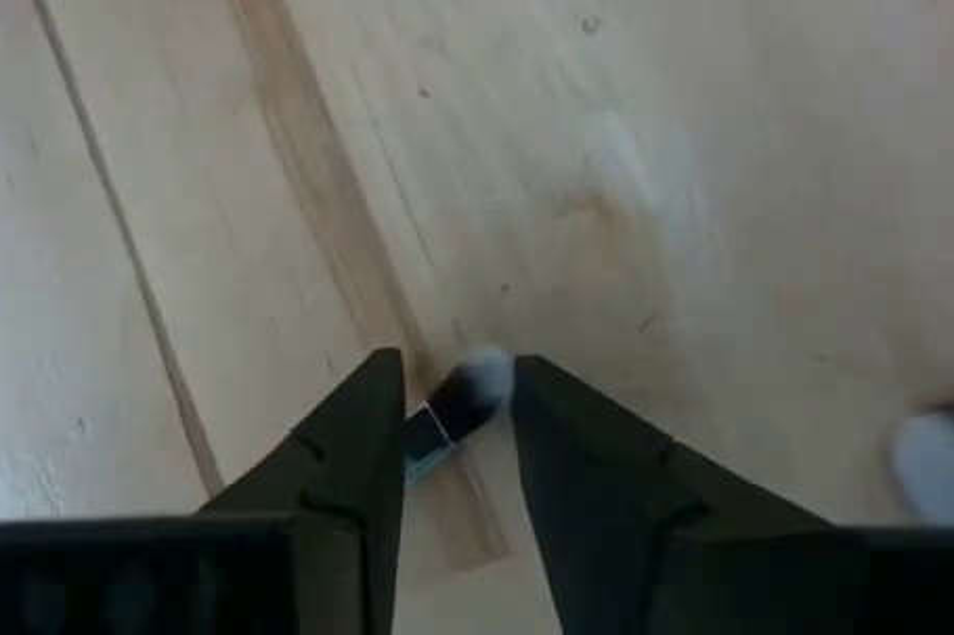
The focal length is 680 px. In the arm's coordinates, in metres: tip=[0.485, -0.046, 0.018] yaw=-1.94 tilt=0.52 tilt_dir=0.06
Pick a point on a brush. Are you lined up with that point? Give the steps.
Brush: pixel (472, 395)
Going straight down, the gripper lands at: (469, 382)
Error right in the picture ≈ 0.001 m
Error up in the picture ≈ -0.002 m
Picture right, in the arm's axes = (cos(yaw), sin(yaw)) = (cos(-1.94), sin(-1.94)) = (-0.361, -0.933)
Picture up, in the arm's axes = (-sin(yaw), cos(yaw)) = (0.933, -0.361)
Move = error right × picture right + error up × picture up = 0.001 × (-0.361, -0.933) + (-0.002) × (0.933, -0.361) = (-0.002, 0.000) m
Target = tip + move = (0.485, -0.046) + (-0.002, 0.000) = (0.483, -0.046) m
Distance to move = √((-0.002)² + 0.000²) = 0.002 m
Lined up (within 0.02 m)? 0.002 < 0.02, so yes
